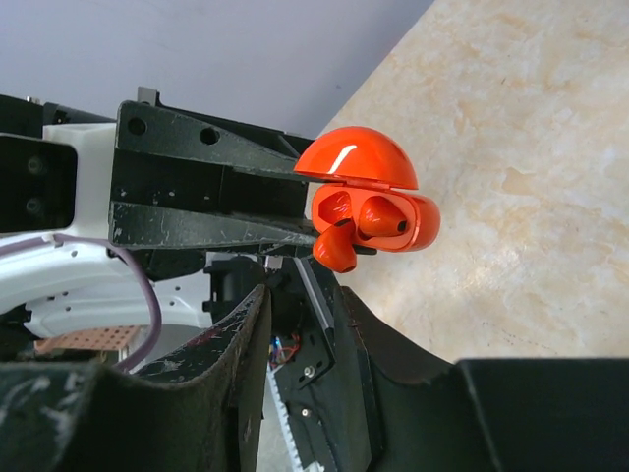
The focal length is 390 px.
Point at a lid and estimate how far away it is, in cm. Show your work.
Pixel: (352, 152)
Edge pixels: (307, 148), (410, 162)
Span in the image = √((410 - 307)² + (162 - 148)²) = 104 px
Physical span ≈ 3.6 cm
Distance from the camera = focal length × physical span / span in the image = 390 × 3.6 / 104 = 13.5 cm
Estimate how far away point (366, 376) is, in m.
0.077
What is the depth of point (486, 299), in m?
0.383
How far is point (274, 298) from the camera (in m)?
0.512
